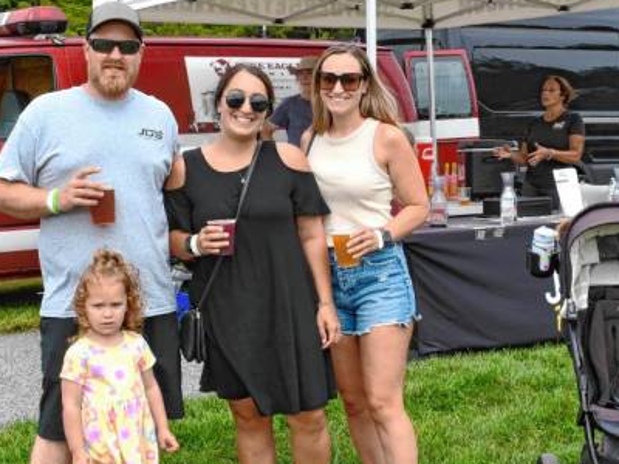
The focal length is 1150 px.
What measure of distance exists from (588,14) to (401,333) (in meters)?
11.7

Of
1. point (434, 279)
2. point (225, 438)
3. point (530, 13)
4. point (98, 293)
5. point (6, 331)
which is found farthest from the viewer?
point (530, 13)

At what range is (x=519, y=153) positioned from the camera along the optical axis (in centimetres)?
904

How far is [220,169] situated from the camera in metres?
4.05

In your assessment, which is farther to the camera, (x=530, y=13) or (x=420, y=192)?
(x=530, y=13)

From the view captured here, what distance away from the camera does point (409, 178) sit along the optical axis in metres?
4.17

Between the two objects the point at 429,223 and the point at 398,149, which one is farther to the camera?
the point at 429,223

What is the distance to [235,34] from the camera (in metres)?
18.5

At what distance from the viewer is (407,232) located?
164 inches

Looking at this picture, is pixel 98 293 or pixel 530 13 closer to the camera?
pixel 98 293

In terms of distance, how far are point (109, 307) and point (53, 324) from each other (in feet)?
1.02

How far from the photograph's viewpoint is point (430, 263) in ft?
23.4

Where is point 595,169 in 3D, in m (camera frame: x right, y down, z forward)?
(3.61, -0.79, 14.43)

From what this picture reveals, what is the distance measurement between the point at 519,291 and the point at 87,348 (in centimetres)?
424

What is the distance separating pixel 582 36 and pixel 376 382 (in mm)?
11687

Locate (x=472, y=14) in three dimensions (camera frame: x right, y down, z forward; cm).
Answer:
(159, -212, 1114)

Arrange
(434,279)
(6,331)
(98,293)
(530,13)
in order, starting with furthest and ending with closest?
(530,13) > (6,331) > (434,279) > (98,293)

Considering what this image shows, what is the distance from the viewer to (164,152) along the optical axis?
13.1 feet

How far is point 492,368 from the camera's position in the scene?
6.71m

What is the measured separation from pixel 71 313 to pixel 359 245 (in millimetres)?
1012

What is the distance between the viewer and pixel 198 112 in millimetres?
9619

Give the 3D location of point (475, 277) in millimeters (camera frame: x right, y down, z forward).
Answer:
(1057, 290, 7271)

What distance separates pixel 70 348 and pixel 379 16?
26.0ft
